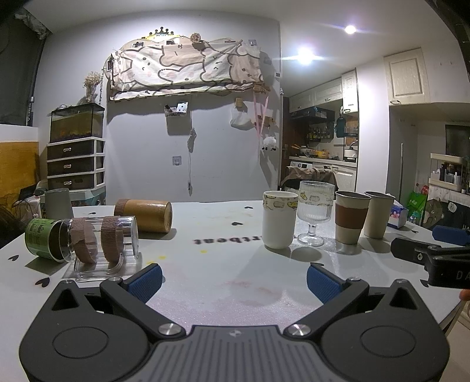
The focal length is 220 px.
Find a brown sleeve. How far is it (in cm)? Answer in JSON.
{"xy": [351, 217], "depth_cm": 40.4}
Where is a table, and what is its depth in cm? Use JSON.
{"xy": [220, 235], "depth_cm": 47.0}
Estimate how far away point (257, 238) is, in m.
0.460
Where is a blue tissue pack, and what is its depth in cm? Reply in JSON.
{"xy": [398, 215], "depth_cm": 49.8}
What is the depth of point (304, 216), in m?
0.417
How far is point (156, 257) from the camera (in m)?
0.357
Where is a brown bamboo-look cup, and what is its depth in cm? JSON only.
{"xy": [144, 215], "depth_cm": 43.1}
